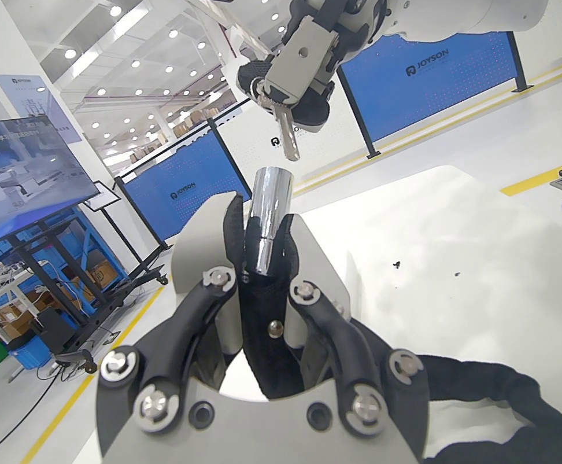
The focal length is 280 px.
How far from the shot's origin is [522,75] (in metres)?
2.411

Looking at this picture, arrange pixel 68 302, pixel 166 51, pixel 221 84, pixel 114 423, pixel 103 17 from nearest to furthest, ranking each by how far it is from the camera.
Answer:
pixel 114 423
pixel 68 302
pixel 103 17
pixel 166 51
pixel 221 84

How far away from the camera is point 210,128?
3099 millimetres

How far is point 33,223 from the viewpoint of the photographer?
6.221 ft

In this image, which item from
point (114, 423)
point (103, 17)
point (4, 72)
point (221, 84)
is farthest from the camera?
point (221, 84)

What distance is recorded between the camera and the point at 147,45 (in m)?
4.431

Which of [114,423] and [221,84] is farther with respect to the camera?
[221,84]

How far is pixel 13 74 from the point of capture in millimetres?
2445

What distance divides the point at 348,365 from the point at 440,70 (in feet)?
10.612

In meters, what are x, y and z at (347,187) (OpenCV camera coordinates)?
(0.612, -0.412, 2.571)

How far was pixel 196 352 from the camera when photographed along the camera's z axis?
76mm

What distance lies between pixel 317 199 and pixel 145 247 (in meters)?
2.414

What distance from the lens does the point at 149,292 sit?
263.6 centimetres

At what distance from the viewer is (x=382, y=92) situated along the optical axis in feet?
8.746

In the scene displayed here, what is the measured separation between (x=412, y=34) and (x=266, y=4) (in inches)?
242.91

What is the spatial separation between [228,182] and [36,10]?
10.331 ft

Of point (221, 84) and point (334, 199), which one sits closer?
point (334, 199)

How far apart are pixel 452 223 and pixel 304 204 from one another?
2346 millimetres

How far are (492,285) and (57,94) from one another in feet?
14.153

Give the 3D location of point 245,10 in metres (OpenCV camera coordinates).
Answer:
(-0.643, -4.090, 4.788)

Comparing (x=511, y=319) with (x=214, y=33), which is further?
(x=214, y=33)

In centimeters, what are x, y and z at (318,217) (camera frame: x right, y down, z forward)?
(8.7, -3.3, 64.8)

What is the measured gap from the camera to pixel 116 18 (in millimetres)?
3615
